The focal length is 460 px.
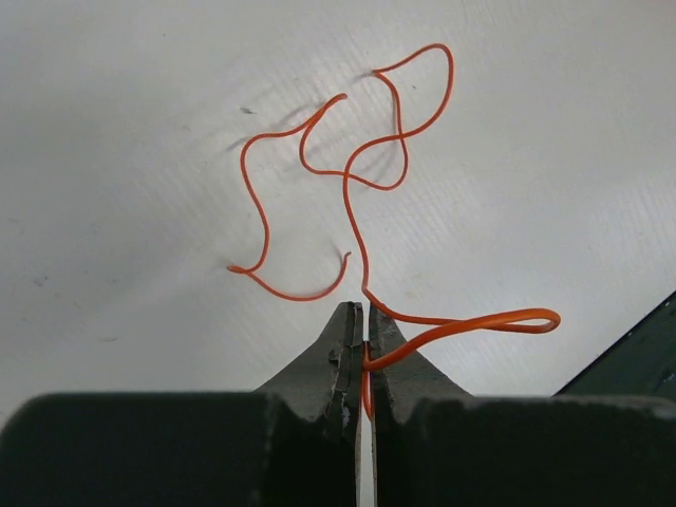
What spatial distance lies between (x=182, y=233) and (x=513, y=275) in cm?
19.6

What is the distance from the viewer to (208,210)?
0.738 feet

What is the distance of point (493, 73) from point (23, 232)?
243mm

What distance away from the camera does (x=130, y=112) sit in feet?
0.678

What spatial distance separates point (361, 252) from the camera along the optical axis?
251mm

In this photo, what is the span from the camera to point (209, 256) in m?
0.230

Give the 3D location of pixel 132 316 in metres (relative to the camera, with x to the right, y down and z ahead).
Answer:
(-0.098, 0.030, 0.227)

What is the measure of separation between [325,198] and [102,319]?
0.399 feet

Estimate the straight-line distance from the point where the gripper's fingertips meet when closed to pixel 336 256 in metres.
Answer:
0.101

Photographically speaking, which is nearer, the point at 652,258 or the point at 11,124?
the point at 11,124

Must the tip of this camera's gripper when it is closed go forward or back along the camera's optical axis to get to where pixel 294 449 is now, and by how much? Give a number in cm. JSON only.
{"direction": "back", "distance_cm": 10.9}

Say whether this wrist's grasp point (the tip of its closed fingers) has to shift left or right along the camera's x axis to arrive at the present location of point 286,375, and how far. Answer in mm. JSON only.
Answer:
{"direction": "left", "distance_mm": 20}

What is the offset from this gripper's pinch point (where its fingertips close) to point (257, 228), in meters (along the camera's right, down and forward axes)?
(-0.050, -0.032, 0.084)

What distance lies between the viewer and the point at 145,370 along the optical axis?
9.24 inches

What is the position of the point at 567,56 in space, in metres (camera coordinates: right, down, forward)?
(0.135, -0.116, 0.259)

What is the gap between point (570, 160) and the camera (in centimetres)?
27.6

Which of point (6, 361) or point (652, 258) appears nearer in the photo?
point (6, 361)

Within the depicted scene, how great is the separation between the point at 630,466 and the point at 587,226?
0.994 feet

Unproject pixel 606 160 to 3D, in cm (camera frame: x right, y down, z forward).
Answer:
(17.4, -6.1, 28.3)

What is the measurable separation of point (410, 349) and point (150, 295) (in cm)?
16.5

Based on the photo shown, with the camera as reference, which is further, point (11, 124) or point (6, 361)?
point (6, 361)

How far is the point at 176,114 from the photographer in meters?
0.212

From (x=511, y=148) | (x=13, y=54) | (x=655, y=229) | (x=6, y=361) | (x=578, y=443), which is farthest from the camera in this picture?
(x=655, y=229)

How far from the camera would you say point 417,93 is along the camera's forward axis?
0.239 metres

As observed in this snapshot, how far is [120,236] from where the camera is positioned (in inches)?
8.56

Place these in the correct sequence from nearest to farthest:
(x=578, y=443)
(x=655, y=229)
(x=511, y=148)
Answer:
(x=578, y=443), (x=511, y=148), (x=655, y=229)

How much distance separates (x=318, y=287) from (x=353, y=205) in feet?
0.158
